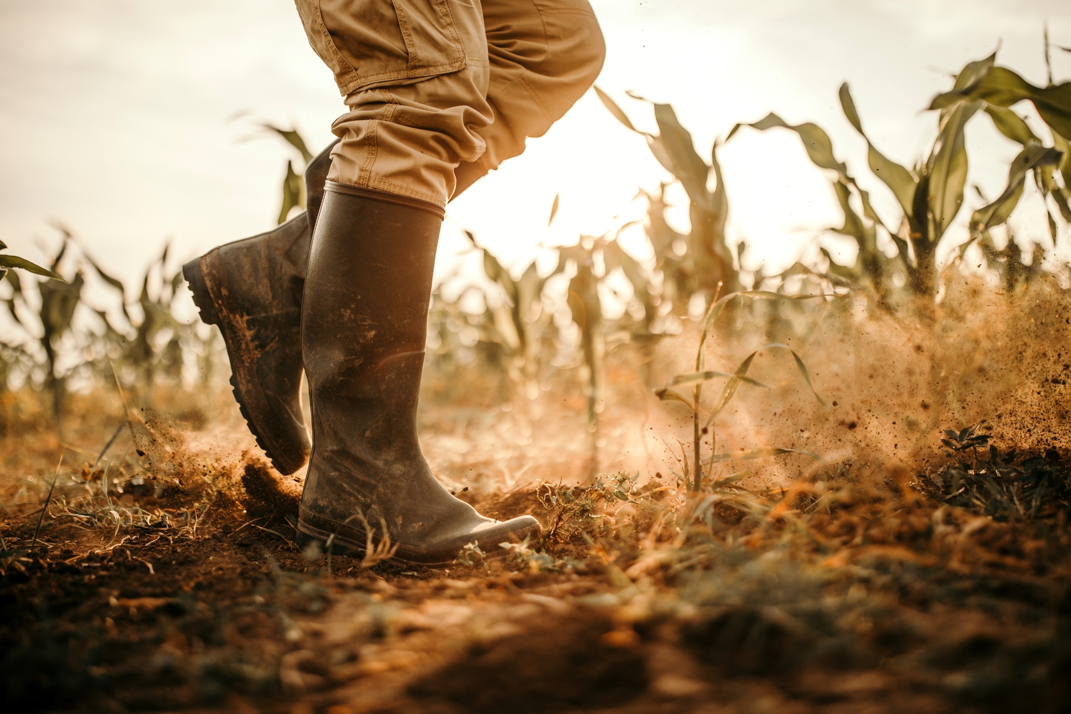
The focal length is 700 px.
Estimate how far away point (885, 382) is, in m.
1.134
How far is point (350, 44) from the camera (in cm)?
87.9
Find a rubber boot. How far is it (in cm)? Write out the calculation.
Location: (378, 388)
Endpoints: (356, 189), (401, 561)
Span in pixels = sqrt((401 - 356)^2 + (561 - 189)^2) = 375 px
Real span ≈ 48.7 cm
Depth = focal length * real span / span in pixels = 700 * 48.7 / 375 = 90.9 cm
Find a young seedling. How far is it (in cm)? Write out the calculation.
Location: (730, 384)
Endpoints: (695, 489), (757, 290)
Span in pixels = sqrt((757 - 695)^2 + (489 - 290)^2) = 208 px
Real span ≈ 26.4 cm
Depth = focal length * real span / span in pixels = 700 * 26.4 / 208 = 88.8 cm
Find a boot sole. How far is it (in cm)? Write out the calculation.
Location: (402, 549)
Endpoints: (297, 543), (537, 534)
Span in pixels = sqrt((537 - 297)^2 + (543 - 534)^2) = 240 px
Real span ≈ 30.7 cm
Depth = focal length * real span / span in pixels = 700 * 30.7 / 240 = 89.5 cm
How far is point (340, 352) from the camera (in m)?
0.900
